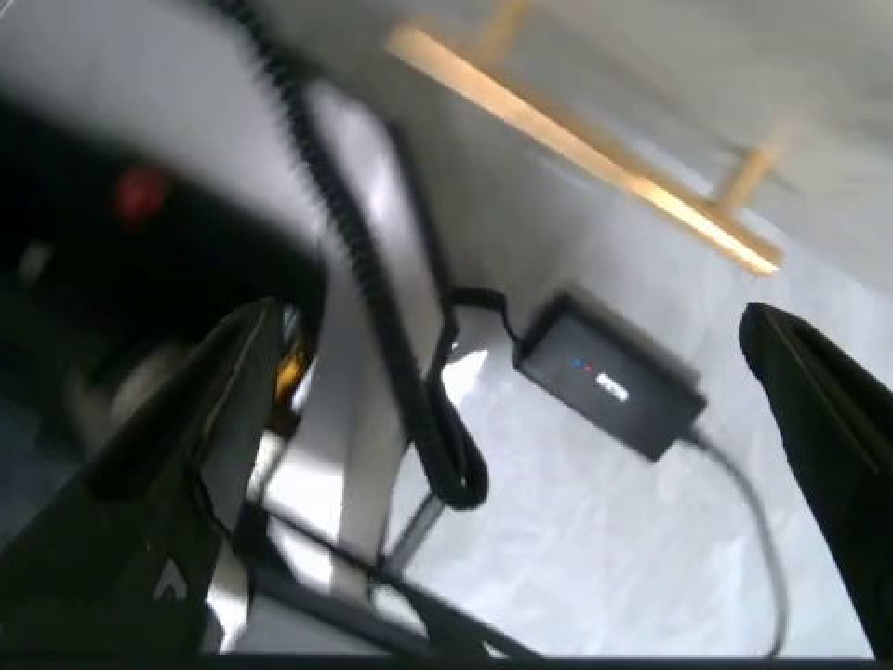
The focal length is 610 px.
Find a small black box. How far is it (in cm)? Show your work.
Location: (614, 373)
Edges: (533, 323), (688, 429)
Size in pixels = √((688 − 533)² + (429 − 323)²) = 188 px
Physical size ≈ 23.1 cm
Distance = focal length × physical size ÷ size in pixels = 610 × 23.1 ÷ 188 = 75.0 cm
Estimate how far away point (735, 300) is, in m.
0.695
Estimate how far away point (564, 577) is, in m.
0.833
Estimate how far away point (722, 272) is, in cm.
68.3
